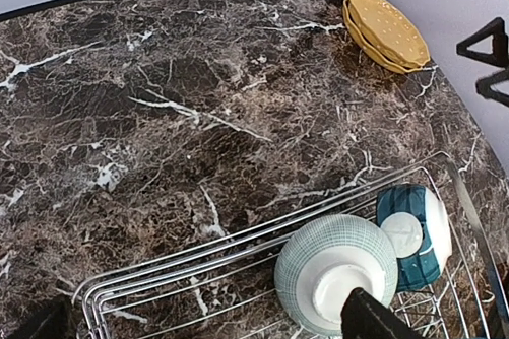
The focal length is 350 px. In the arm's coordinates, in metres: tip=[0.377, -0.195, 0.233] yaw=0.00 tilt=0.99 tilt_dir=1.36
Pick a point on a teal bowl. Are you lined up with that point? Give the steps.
Teal bowl: pixel (338, 255)
Spot straight below the gripper: (134, 316)
Error right in the picture ≈ 0.139 m
Error up in the picture ≈ 0.040 m
Picture right, in the arm's axes = (cos(yaw), sin(yaw)) = (cos(0.00), sin(0.00)) = (1.000, 0.000)
Picture up, in the arm's axes = (-sin(yaw), cos(yaw)) = (0.000, 1.000)
Move = error right * picture right + error up * picture up = 0.139 * (1.000, 0.000) + 0.040 * (0.000, 1.000) = (0.139, 0.040) m
Goal = tip + move = (0.377, -0.195) + (0.139, 0.040) = (0.516, -0.155) m
Length of the move = sqrt(0.139^2 + 0.040^2) = 0.145 m
Lined up (within 0.02 m)? 0.145 >= 0.02, so no
